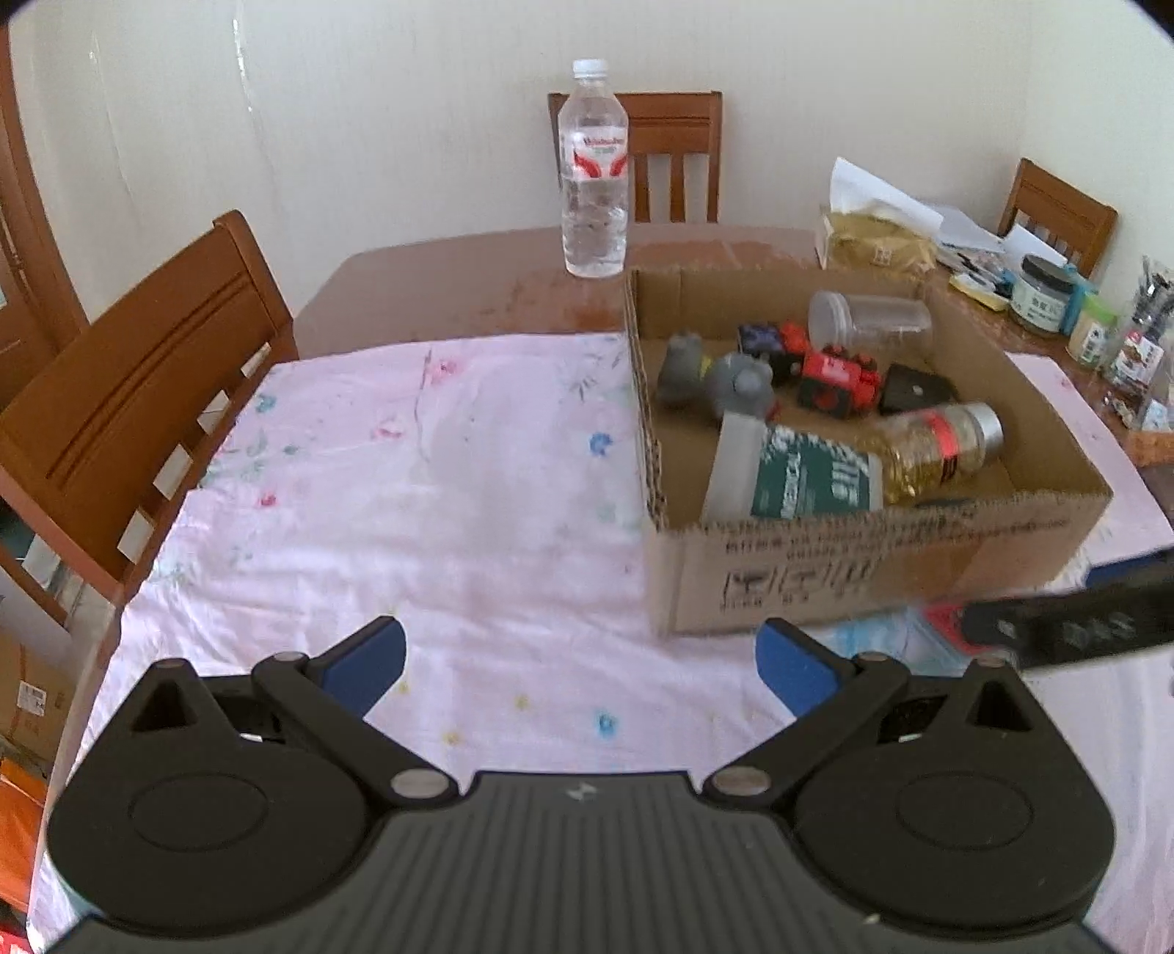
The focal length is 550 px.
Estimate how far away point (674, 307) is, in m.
0.374
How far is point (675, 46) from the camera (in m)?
0.886
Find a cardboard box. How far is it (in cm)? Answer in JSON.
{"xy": [1029, 508], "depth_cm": 17.7}
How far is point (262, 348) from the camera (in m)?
0.508
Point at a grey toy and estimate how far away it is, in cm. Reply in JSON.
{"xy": [735, 382], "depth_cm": 28.4}
